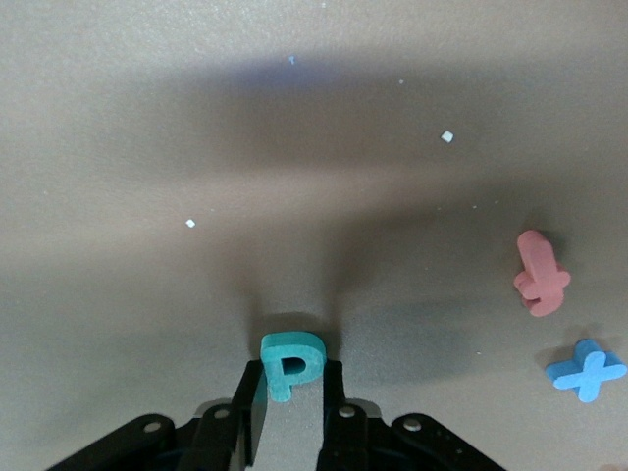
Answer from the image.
camera-to-spot at (22, 449) minus camera-to-spot at (315, 230) (inches)? 1.8
camera-to-spot at (271, 388) minus camera-to-spot at (435, 207) (inches)? 1.0
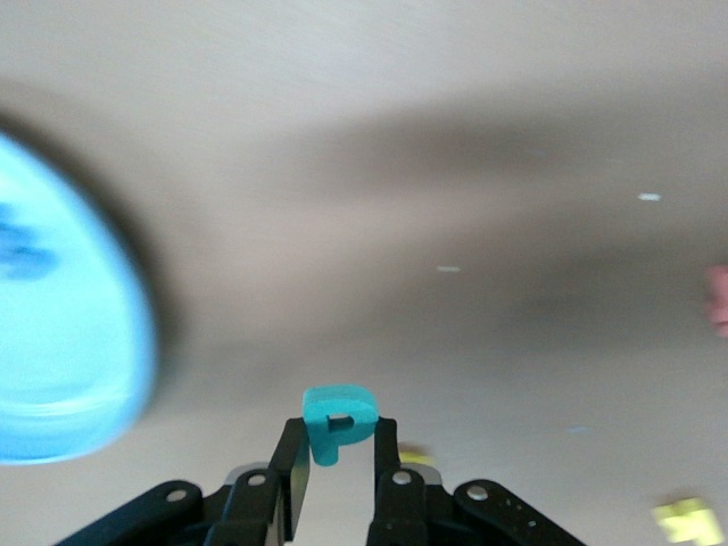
camera-to-spot at (292, 272) minus camera-to-spot at (361, 108) (inches)? 1.3
